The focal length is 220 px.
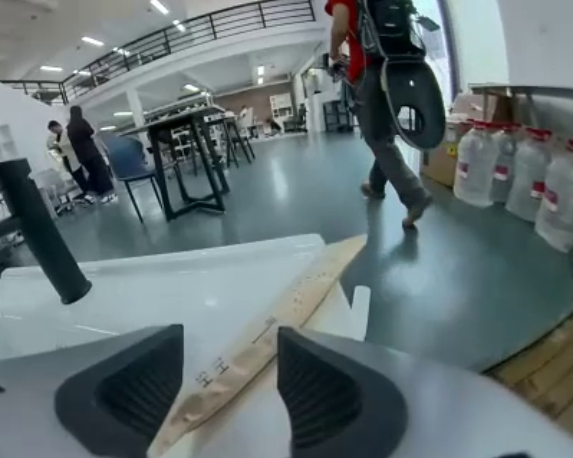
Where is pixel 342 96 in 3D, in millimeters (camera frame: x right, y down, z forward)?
(1201, -2557, 3944)

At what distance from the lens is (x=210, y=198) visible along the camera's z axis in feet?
5.658

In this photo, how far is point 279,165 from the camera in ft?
8.713

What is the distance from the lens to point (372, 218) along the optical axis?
4.192ft

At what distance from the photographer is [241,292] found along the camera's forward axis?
18.0 cm

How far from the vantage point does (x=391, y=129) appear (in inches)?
44.27

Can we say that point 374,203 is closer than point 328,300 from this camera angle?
No

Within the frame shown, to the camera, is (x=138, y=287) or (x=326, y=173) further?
(x=326, y=173)

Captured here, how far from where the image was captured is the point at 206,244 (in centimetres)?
118.3

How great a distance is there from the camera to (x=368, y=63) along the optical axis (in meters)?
0.964

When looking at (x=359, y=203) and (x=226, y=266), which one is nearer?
(x=226, y=266)

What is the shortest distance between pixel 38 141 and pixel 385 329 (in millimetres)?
5314

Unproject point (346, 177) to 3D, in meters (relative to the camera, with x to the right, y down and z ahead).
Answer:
(0.551, -0.458, 1.957)

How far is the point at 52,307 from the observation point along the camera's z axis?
15.5 cm

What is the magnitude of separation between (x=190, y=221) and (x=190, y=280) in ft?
4.646

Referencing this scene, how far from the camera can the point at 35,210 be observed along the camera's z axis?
125 mm

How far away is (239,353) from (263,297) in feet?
0.171

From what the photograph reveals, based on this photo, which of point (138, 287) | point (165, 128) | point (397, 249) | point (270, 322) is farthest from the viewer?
point (165, 128)

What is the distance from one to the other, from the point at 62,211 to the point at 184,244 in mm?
3377

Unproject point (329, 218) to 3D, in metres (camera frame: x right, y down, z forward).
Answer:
(0.261, -0.060, 1.334)

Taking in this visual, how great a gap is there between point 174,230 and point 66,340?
1376mm

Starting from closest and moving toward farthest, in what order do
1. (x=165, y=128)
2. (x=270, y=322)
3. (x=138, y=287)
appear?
1. (x=270, y=322)
2. (x=138, y=287)
3. (x=165, y=128)

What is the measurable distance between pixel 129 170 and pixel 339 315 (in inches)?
74.71
